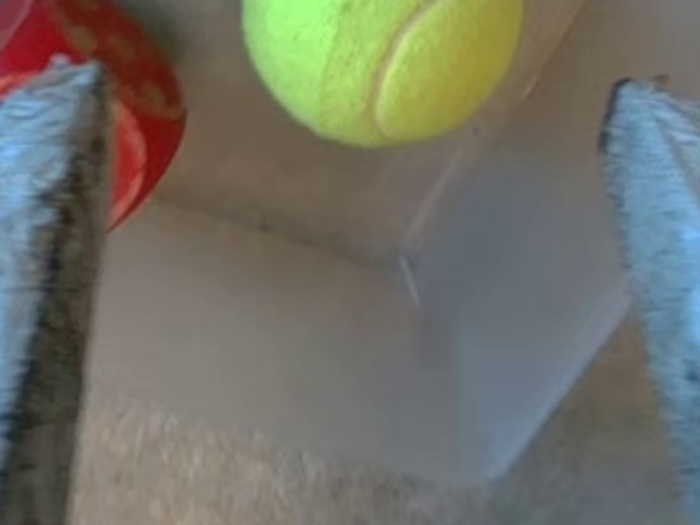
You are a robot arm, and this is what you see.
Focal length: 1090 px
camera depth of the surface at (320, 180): 323 millimetres
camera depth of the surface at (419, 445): 291 millimetres
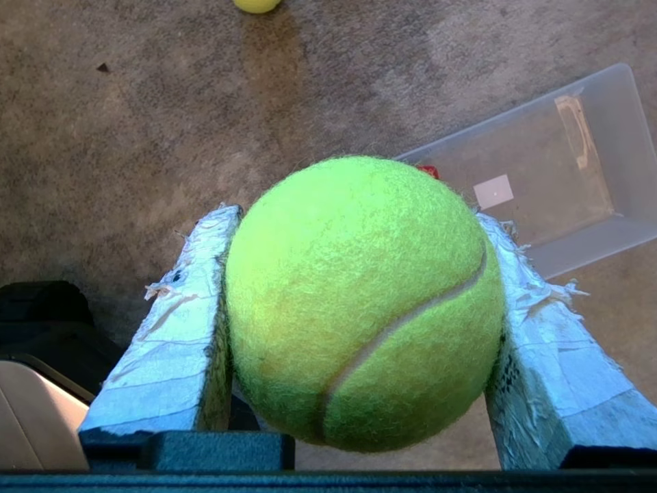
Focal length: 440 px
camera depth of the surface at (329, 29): 493 millimetres
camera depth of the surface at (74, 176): 521 millimetres
